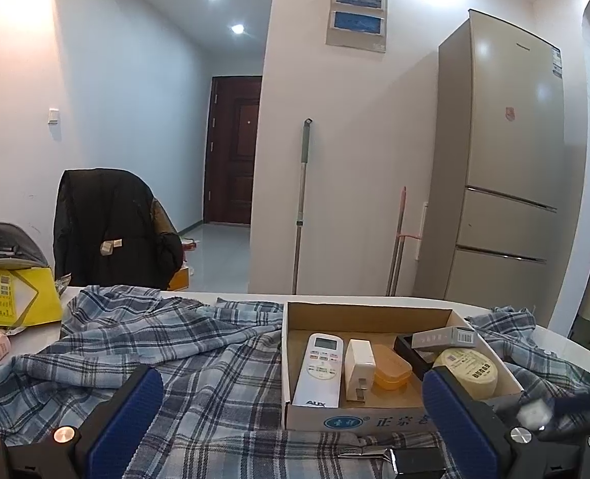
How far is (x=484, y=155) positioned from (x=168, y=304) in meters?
1.23

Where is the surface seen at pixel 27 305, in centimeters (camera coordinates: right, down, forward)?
(-39.0, 8.1, 32.4)

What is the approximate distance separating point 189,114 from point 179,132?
0.35 meters

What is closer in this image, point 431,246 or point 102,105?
point 431,246

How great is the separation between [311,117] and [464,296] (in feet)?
3.78

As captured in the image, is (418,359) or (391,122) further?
(391,122)

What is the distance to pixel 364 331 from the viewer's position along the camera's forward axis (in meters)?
0.39

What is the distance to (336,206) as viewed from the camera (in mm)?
1649

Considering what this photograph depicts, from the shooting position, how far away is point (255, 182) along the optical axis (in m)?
1.66

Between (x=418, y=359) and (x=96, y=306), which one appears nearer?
(x=418, y=359)

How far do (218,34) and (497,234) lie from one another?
352.6 centimetres

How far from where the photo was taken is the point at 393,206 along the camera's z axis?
1622 millimetres

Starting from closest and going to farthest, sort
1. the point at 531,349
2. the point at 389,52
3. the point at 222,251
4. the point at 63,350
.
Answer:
the point at 63,350, the point at 531,349, the point at 389,52, the point at 222,251

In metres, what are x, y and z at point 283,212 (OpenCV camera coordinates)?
(-0.062, -0.144, 1.676)

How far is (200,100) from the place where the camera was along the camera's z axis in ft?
12.48

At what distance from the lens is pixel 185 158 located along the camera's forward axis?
361.3 centimetres

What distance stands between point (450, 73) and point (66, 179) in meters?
1.85

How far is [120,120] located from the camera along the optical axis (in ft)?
7.07

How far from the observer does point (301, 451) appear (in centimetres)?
20.3

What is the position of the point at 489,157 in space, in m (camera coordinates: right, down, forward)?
(0.781, -0.356, 1.063)

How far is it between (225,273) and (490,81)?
239.3 cm

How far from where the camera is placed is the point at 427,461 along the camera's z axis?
0.539 feet

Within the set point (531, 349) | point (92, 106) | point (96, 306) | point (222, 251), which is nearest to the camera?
point (531, 349)
